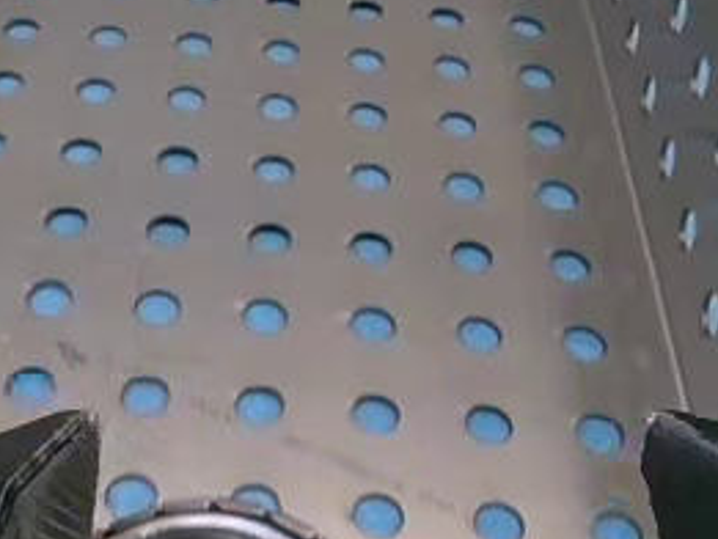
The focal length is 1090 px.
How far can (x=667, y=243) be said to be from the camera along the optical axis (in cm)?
17.6

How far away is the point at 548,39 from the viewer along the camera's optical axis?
0.214m

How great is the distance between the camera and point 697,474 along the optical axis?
9.6cm

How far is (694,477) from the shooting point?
9.6 centimetres

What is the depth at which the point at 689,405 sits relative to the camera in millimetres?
161

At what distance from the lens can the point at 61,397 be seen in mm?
145

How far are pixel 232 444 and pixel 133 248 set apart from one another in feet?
0.124

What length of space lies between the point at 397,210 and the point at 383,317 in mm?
22

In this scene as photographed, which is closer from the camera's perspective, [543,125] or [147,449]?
[147,449]

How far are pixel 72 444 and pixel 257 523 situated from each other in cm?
2.6

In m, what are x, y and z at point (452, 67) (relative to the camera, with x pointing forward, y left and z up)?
(0.206, -0.017, 0.037)

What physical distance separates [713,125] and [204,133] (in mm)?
80

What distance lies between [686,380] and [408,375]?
41 millimetres

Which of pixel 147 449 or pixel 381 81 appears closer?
pixel 147 449

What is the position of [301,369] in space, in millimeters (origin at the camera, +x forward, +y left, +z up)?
(154, 9, -14)

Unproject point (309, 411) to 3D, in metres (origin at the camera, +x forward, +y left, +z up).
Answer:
(0.149, 0.007, -0.020)

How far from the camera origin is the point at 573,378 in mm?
161

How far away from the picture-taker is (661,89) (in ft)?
0.609

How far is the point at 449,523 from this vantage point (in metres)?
0.141

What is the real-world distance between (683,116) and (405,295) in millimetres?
53

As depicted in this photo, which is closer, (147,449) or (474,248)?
(147,449)
